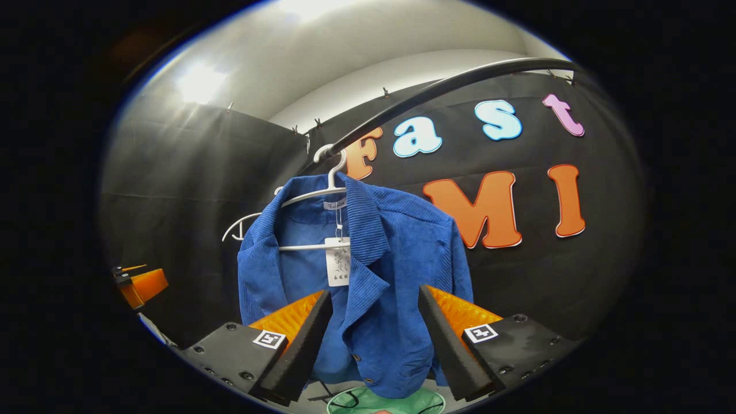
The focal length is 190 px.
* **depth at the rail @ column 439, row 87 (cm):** 15.0
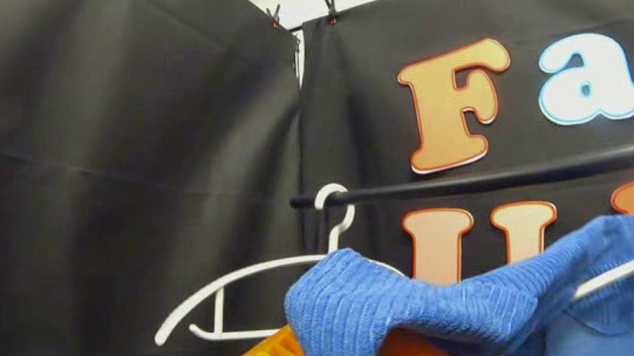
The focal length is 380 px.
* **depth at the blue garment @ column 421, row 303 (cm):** 11.1
